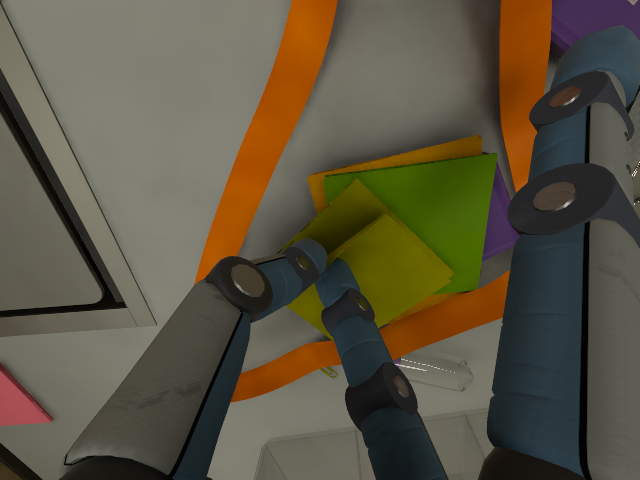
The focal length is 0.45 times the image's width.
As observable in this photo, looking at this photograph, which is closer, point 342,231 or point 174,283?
point 342,231

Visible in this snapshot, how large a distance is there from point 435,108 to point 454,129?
0.046 feet

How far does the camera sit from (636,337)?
42 millimetres

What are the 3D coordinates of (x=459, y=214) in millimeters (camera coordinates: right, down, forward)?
(67, -12, 146)

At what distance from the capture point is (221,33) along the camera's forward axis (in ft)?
0.40

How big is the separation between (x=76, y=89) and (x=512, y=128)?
196mm

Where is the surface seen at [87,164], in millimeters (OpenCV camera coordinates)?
(-114, -37, 149)

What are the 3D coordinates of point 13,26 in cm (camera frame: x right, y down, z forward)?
(-12.2, -8.5, 12.1)

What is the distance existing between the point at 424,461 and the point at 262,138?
0.14 meters

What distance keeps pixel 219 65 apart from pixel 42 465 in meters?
0.41

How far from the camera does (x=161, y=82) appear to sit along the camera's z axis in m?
0.13

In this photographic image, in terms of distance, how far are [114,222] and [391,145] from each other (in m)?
0.15

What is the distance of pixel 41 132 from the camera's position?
0.14 meters

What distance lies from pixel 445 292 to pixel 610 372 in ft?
0.45

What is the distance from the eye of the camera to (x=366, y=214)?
0.14 meters

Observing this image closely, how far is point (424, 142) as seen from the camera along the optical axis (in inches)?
5.75

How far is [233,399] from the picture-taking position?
218 millimetres

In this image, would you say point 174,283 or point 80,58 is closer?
point 80,58

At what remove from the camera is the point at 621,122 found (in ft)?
0.21

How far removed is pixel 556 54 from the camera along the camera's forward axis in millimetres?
127

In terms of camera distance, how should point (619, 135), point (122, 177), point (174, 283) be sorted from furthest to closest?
point (174, 283) → point (122, 177) → point (619, 135)

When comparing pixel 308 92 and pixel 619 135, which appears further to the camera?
pixel 308 92

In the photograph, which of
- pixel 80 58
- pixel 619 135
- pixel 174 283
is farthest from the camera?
pixel 174 283
